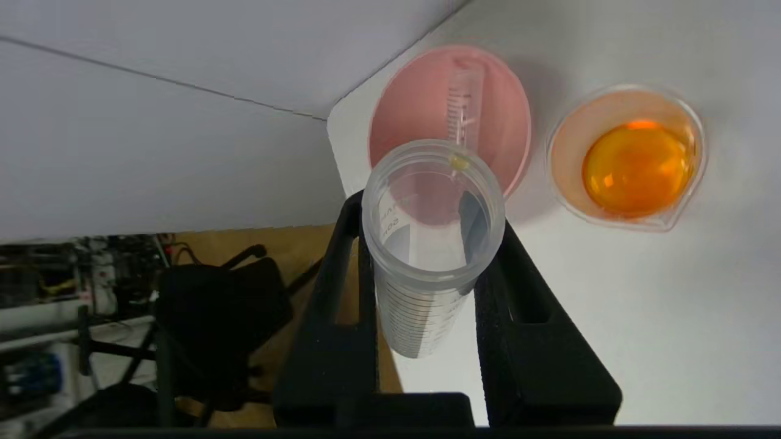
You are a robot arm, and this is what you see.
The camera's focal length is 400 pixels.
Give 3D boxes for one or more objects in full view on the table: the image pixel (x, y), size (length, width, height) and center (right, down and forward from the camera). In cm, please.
- glass beaker: [663, 172], [9.8, 9.7, 4.8], [17.3, -4.3, 29.3] cm

